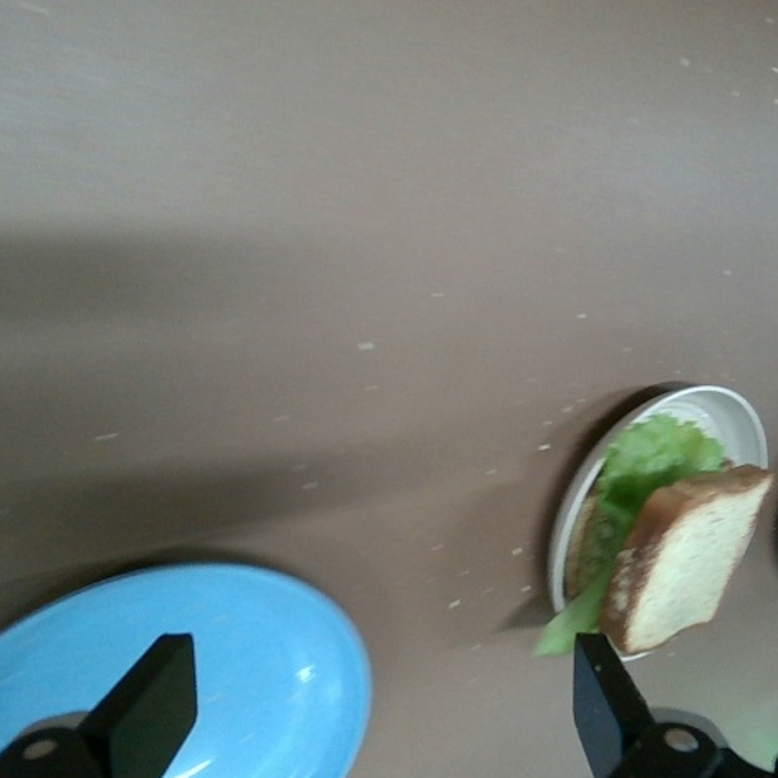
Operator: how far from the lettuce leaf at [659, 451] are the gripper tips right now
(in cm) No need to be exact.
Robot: 26
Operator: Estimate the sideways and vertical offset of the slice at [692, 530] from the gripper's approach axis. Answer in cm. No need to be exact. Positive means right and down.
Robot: [+15, +2]
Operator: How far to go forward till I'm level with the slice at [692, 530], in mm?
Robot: 181
